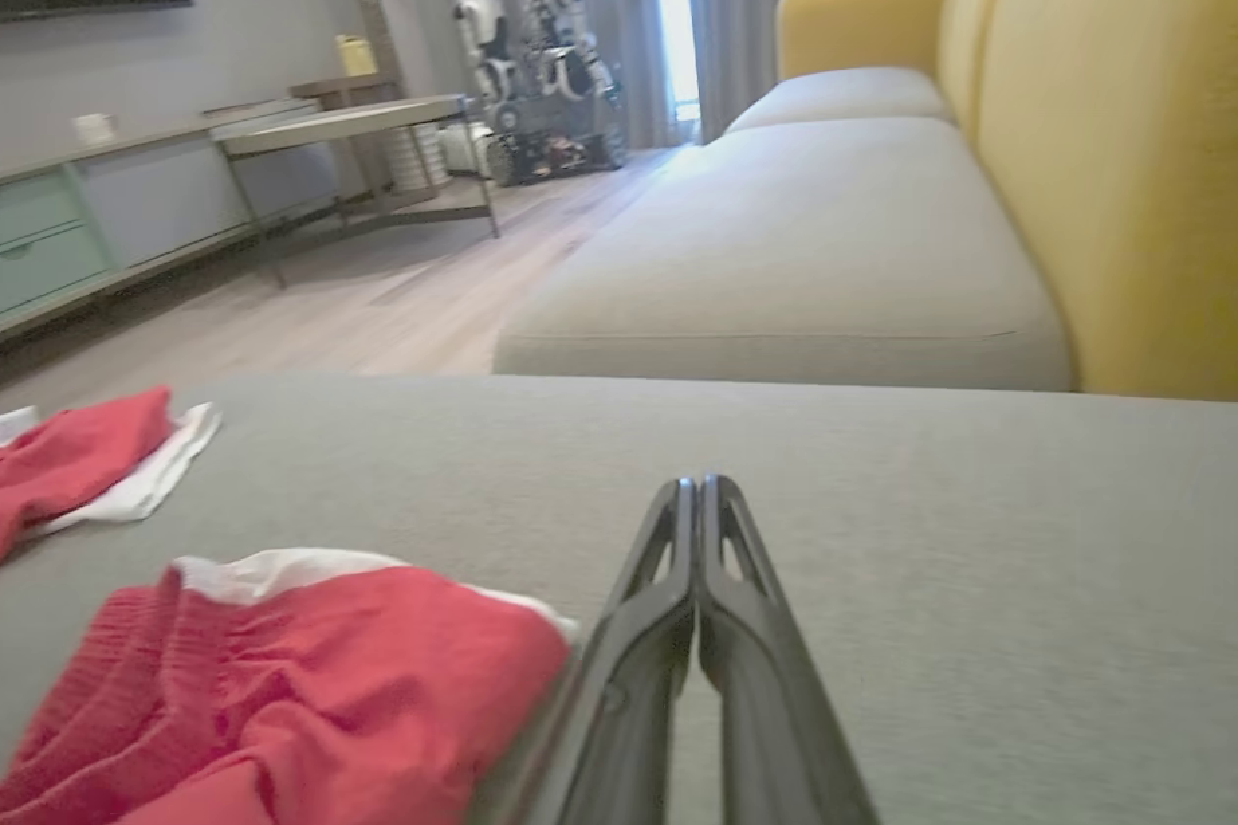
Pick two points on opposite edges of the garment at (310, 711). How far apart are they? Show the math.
Real size ≈ 15.8 cm
Edges: (38, 711), (529, 711)
Apparent size = 529 - 38 = 491 px
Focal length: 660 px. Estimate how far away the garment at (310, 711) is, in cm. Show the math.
Distance from the camera = focal length · real size / apparent size = 660 · 15.8 / 491 = 21.2 cm
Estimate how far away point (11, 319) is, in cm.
170.6
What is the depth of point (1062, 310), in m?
0.62
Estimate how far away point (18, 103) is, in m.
1.90
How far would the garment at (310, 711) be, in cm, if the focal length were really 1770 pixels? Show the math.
Distance from the camera = focal length · real size / apparent size = 1770 · 15.8 / 491 = 57.0 cm
